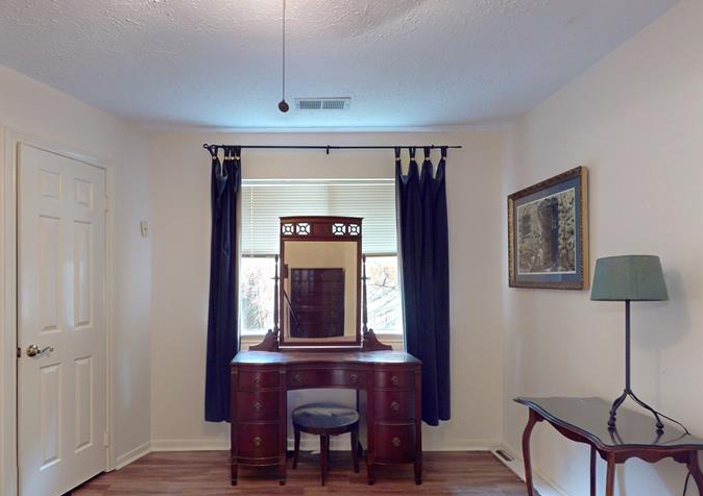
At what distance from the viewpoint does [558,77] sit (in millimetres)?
2572

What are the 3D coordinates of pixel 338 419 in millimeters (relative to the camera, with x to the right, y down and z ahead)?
(-102, 1162, 2833)

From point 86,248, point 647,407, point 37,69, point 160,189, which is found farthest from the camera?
point 160,189

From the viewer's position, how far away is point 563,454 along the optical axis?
2608 millimetres

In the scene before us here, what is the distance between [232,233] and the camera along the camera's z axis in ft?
10.4

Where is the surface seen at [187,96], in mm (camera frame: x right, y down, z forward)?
(-1014, -915, 2614)

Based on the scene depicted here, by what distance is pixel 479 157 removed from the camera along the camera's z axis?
3461mm

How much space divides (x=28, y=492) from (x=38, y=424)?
0.36 metres

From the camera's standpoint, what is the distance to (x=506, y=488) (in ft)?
8.88

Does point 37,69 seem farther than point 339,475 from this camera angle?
No

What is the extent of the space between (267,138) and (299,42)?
4.26 ft

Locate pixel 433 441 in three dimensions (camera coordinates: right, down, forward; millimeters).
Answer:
(608, 1488, 3268)

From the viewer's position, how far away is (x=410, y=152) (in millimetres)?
3343

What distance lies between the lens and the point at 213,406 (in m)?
3.02

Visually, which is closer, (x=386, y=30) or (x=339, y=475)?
(x=386, y=30)

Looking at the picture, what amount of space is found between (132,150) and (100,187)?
0.43 metres

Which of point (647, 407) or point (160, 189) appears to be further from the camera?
point (160, 189)

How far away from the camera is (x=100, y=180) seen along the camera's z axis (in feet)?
9.06

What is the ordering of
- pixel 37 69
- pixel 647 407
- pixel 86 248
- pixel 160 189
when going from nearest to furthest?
pixel 647 407 → pixel 37 69 → pixel 86 248 → pixel 160 189

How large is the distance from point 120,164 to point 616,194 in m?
3.00

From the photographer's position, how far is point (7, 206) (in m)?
2.15

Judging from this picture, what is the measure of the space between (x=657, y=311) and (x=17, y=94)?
3309 mm

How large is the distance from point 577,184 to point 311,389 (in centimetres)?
206
